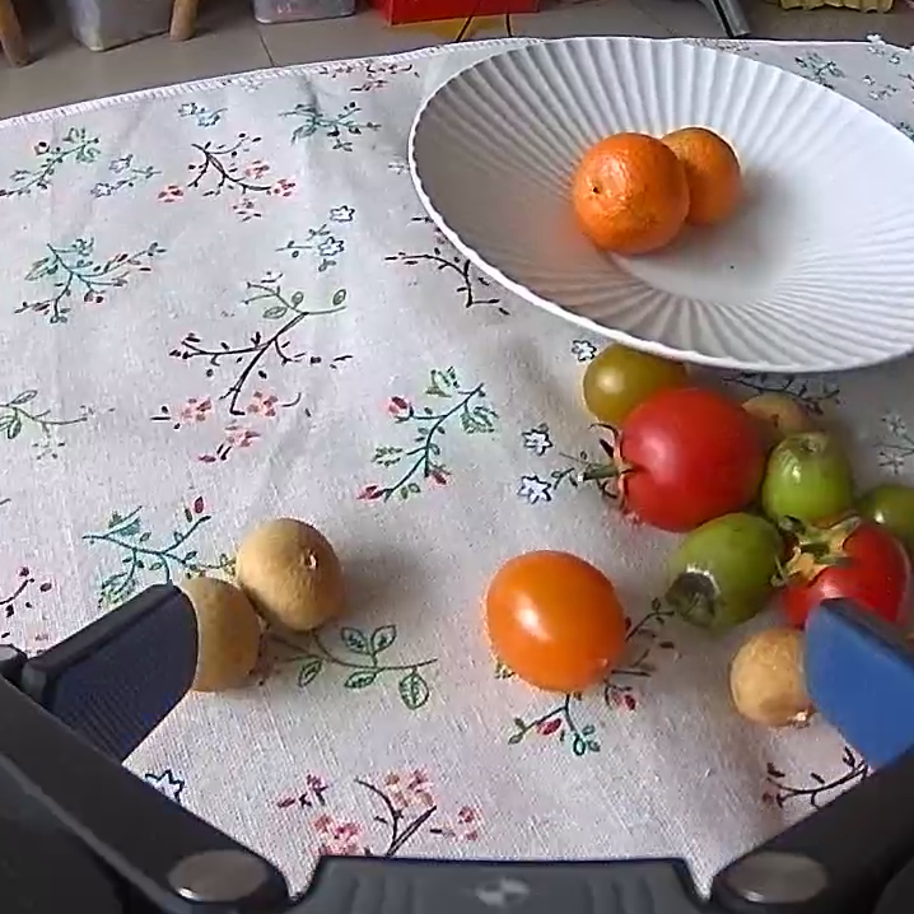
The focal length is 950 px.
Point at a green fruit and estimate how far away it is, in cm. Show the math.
Position in the image: (723, 565)
Endpoints: (699, 625), (750, 514)
Apparent span = √((750 - 699)² + (625 - 514)²) = 122 px
Real span ≈ 3.1 cm
Distance from the camera = focal length × real span / apparent span = 950 × 3.1 / 122 = 24.1 cm
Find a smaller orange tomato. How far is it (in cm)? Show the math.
Position in the image: (554, 611)
Endpoints: (537, 551), (572, 692)
Apparent span = √((572 - 537)² + (692 - 551)²) = 145 px
Real span ≈ 3.3 cm
Distance from the camera = focal length × real span / apparent span = 950 × 3.3 / 145 = 21.6 cm
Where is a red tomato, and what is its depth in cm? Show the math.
Position in the image: (689, 451)
Endpoints: (619, 467), (764, 450)
Apparent span = √((764 - 619)² + (467 - 450)²) = 146 px
Real span ≈ 4.0 cm
Distance from the camera = focal length × real span / apparent span = 950 × 4.0 / 146 = 26.0 cm
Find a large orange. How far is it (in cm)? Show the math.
Position in the image: (632, 197)
Endpoints: (630, 133), (630, 253)
Apparent span = 253 - 133 = 120 px
Real span ≈ 4.2 cm
Distance from the camera = focal length × real span / apparent span = 950 × 4.2 / 120 = 33.2 cm
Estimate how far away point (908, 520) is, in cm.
24.3
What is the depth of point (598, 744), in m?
0.21
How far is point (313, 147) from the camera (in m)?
0.37
